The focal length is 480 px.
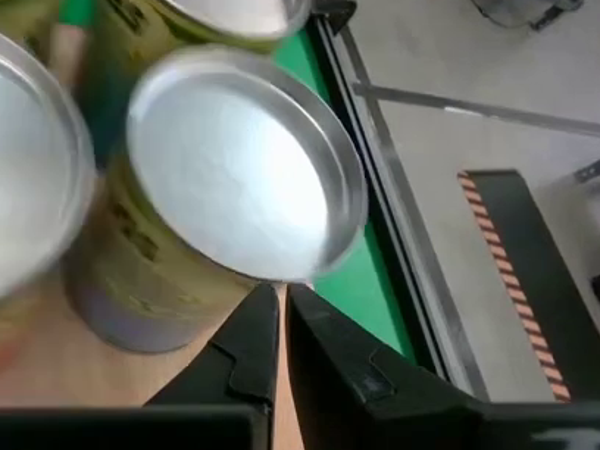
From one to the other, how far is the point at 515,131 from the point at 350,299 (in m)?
2.424

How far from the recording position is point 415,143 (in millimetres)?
2062

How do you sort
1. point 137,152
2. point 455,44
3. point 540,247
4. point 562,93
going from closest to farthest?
1. point 137,152
2. point 540,247
3. point 455,44
4. point 562,93

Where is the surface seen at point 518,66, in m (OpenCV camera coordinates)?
(1.251, -0.914, 2.915)

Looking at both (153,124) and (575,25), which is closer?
(153,124)

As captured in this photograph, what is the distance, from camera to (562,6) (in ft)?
10.733

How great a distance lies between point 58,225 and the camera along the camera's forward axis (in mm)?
90

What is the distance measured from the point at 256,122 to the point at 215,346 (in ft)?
0.248

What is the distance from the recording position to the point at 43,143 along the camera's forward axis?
9.4 cm

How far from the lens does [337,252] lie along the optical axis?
5.09 inches

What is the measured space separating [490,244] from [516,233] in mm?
217

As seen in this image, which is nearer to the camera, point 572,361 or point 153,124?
point 153,124

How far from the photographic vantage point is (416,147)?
2052 mm

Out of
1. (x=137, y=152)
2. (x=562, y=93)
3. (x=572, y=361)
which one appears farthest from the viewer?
(x=562, y=93)

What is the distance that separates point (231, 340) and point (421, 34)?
8.753ft

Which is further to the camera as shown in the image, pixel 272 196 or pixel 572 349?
pixel 572 349

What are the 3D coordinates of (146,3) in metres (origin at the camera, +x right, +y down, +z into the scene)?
(-0.044, -0.063, 0.132)

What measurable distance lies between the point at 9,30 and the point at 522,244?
89.77 inches

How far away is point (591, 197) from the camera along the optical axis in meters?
2.683

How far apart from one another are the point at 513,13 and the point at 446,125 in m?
1.453

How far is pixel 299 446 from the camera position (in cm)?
20.2

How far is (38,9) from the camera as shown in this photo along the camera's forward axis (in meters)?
0.120

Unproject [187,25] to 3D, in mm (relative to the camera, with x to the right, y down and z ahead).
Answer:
(-32, -57, 135)
